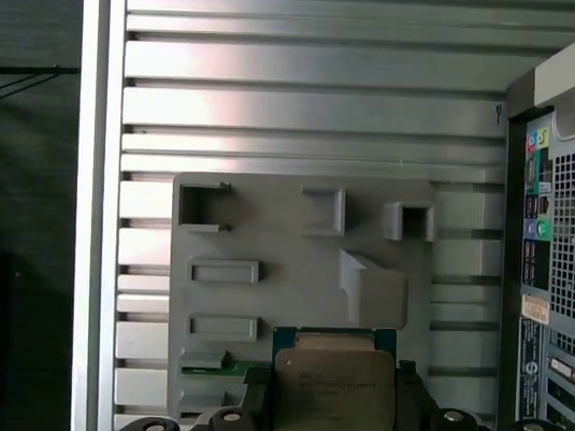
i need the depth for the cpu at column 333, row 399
5.8 in
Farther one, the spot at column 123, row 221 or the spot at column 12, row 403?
the spot at column 12, row 403
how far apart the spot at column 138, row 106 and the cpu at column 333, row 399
12.0 in
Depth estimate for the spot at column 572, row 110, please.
11.2 in
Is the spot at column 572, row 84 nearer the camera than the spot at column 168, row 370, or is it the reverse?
the spot at column 572, row 84
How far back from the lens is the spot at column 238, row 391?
14.1 in
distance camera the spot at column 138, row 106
14.5 in
